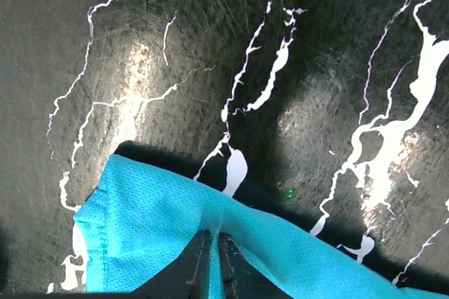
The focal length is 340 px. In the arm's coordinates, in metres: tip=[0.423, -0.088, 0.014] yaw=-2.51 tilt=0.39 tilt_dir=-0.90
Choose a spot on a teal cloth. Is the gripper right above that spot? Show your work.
Teal cloth: pixel (157, 238)
Going straight down, the gripper lands at: (214, 242)
Gap right in the picture: about -0.024 m
Gap up in the picture: about 0.004 m
Picture right, in the arm's axes = (cos(yaw), sin(yaw)) = (cos(-2.51), sin(-2.51)) = (-0.807, -0.590)
Picture up, in the arm's axes = (-sin(yaw), cos(yaw)) = (0.590, -0.807)
Move = gap right * picture right + gap up * picture up = -0.024 * (-0.807, -0.590) + 0.004 * (0.590, -0.807) = (0.022, 0.011) m
New position = tip + move = (0.423, -0.088) + (0.022, 0.011) = (0.445, -0.077) m
Distance to move = sqrt(0.022^2 + 0.011^2) = 0.025 m
Lined up (within 0.02 m)? 0.025 >= 0.02, so no
